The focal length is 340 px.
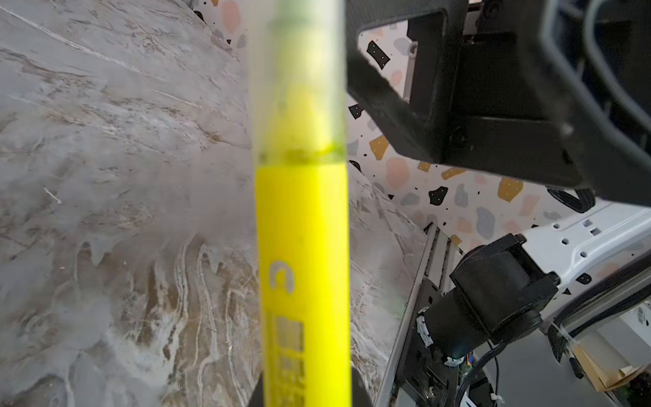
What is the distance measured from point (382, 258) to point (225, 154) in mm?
260

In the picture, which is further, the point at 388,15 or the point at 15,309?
the point at 15,309

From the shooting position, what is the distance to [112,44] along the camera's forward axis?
46.1 centimetres

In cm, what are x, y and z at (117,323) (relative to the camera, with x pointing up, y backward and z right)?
(-7.7, -23.8, -14.4)

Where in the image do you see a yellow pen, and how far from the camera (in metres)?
(305,271), 0.053 metres

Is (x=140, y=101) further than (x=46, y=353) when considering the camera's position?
Yes

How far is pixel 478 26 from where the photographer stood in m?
0.137

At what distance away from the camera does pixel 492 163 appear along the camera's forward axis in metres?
0.137

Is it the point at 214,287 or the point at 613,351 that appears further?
the point at 613,351

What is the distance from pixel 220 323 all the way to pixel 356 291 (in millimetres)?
184

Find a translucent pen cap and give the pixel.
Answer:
(295,30)

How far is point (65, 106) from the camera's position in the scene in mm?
338

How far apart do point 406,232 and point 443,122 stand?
0.488 m

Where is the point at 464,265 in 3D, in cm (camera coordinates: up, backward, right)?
(-6.4, -38.8, 15.2)

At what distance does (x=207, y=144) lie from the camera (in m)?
0.438

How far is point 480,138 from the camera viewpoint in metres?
0.140

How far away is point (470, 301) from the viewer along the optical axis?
1.248ft

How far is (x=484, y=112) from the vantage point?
0.140 meters
